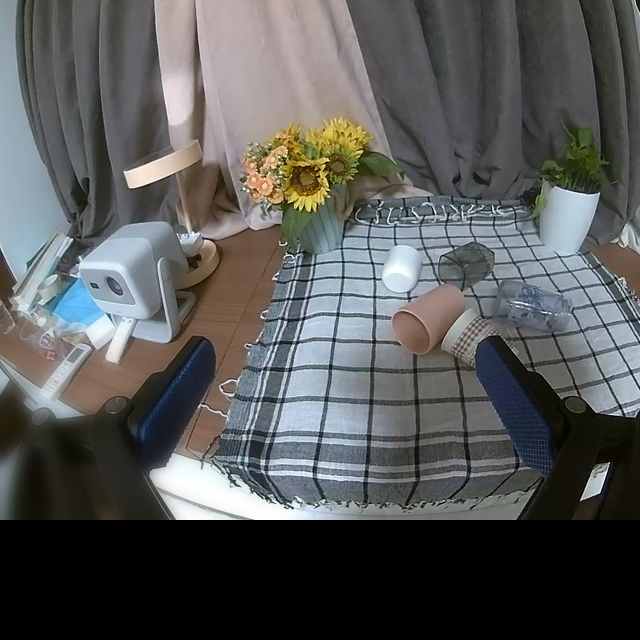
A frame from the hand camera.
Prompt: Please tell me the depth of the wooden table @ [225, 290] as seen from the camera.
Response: about 63.8 cm

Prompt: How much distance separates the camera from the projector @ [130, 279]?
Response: about 42.8 cm

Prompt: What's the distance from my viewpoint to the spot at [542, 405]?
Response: about 6.4 cm

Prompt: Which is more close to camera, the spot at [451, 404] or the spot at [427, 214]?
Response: the spot at [451, 404]

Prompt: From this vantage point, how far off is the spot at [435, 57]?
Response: about 52.7 cm

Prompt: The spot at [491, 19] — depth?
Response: about 43.4 cm

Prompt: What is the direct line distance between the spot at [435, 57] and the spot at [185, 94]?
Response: about 57.4 cm

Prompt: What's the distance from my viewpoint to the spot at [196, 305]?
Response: about 60.6 cm

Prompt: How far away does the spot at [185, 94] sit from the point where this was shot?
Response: about 63.7 cm

